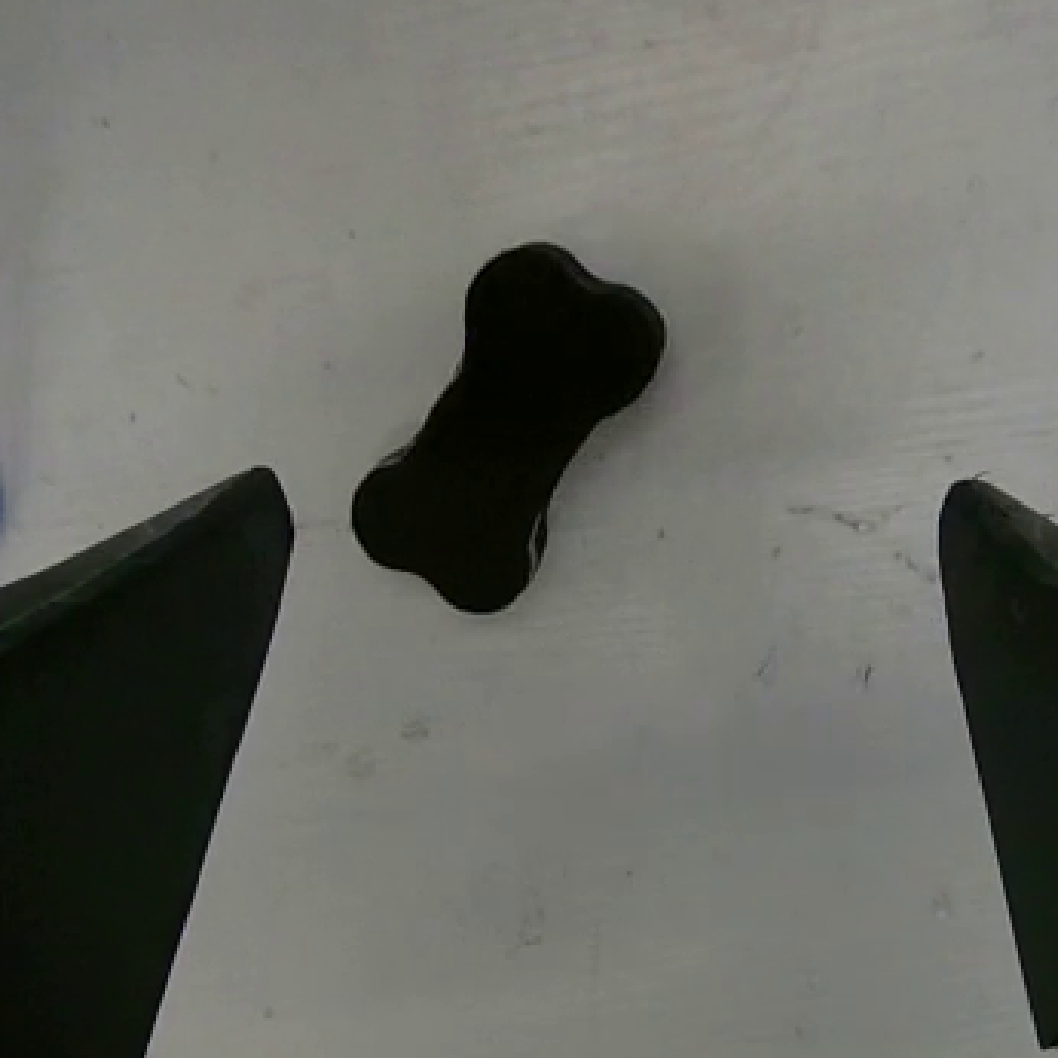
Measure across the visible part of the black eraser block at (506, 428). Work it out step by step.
True size ≈ 7.0 cm
Edges: (422, 577), (592, 276)
Size in pixels = √((592 - 422)² + (577 - 276)²) = 346 px
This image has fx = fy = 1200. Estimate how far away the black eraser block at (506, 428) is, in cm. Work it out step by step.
Distance from the camera = focal length × true size / size in pixels = 1200 × 7.0 / 346 = 24.3 cm
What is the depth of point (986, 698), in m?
0.130
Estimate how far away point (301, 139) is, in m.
0.246
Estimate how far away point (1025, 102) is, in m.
0.239
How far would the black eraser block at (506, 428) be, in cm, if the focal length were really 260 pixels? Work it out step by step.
Distance from the camera = focal length × true size / size in pixels = 260 × 7.0 / 346 = 5.3 cm
